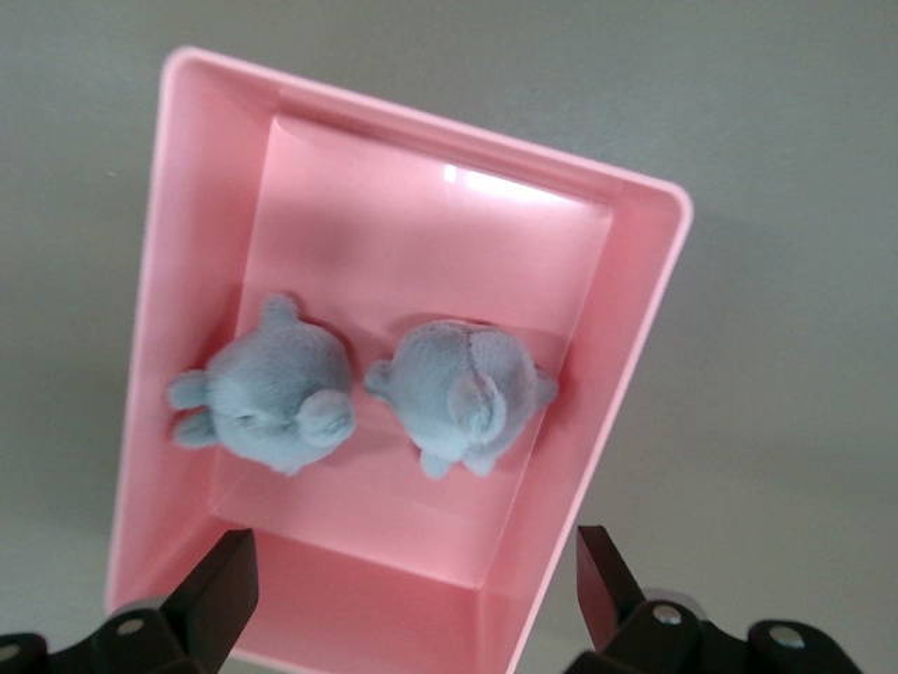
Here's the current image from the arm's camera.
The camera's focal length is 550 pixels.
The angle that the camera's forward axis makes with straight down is 16 deg.
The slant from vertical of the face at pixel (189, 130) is 3 deg.
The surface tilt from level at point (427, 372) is 39 deg.
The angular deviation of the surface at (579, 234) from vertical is 88 deg.
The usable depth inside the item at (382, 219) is 3.6 in.
